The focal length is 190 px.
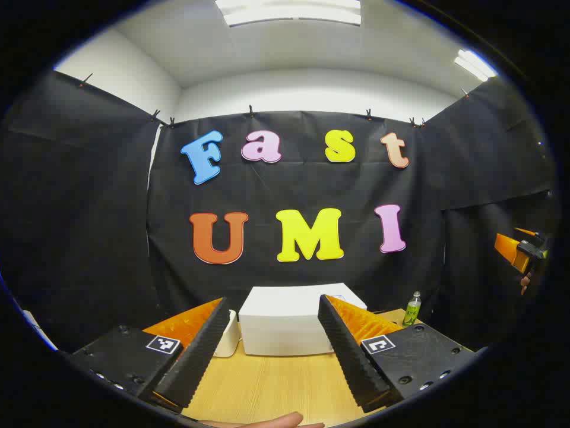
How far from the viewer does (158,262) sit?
0.824 m

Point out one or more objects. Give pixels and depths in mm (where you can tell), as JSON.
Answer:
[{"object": "table", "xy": [266, 386]}, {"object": "small white appliance", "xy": [229, 336], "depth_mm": 481}]

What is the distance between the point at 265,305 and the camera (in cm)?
56.0

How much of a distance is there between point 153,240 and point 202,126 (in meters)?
0.811

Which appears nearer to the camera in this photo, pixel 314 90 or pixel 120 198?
pixel 120 198

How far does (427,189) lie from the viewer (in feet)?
3.086

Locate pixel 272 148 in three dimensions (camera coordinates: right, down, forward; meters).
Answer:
(-0.064, -0.409, 0.983)

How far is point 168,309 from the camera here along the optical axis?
31.69 inches

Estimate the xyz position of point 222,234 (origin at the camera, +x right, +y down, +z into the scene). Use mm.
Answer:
(-312, 116, 905)

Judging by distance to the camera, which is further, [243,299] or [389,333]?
[243,299]

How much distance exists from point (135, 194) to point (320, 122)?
3.745 ft

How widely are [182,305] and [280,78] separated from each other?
238.5cm

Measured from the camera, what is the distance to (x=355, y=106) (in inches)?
56.72

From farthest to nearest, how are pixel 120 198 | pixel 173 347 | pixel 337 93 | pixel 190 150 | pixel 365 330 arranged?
pixel 337 93
pixel 190 150
pixel 120 198
pixel 365 330
pixel 173 347

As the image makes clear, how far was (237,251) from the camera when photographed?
2.932 feet

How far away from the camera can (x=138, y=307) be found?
0.633 metres

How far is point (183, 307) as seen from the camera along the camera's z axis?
82.6 cm

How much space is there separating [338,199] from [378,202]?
0.239m
